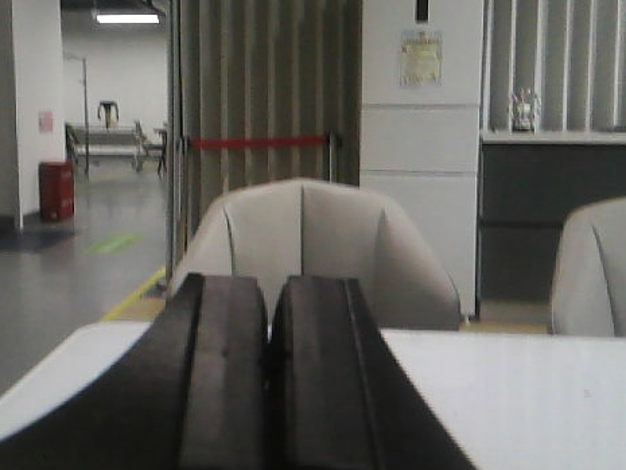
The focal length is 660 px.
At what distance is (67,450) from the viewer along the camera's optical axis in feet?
0.24

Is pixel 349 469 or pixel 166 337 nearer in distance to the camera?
pixel 349 469

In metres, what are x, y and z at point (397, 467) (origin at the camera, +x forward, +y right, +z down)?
(0.076, 0.009, 0.025)

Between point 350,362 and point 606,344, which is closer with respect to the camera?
point 350,362

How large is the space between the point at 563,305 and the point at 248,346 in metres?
1.00

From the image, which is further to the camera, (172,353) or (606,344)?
(606,344)

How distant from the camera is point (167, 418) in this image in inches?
3.10

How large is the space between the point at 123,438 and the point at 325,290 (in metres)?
0.05

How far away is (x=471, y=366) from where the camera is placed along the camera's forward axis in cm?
80.3

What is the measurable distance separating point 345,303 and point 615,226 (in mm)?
1116

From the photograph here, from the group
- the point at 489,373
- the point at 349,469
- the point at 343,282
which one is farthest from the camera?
the point at 489,373

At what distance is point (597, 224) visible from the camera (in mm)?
1113

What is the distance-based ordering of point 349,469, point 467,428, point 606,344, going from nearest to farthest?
point 349,469, point 467,428, point 606,344

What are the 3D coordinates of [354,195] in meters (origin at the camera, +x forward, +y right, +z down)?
(1.235, 0.078, -0.073)

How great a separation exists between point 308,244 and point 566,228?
1.437ft

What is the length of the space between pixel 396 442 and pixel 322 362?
1.7 centimetres

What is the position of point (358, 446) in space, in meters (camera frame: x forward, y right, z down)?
(0.078, 0.005, 0.024)

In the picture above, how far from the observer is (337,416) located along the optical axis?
8.3cm

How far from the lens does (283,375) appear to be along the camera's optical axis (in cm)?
9.2

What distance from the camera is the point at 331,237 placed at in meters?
1.22

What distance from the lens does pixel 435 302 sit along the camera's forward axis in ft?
3.68

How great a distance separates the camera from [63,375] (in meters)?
0.76

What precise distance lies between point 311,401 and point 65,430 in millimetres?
29
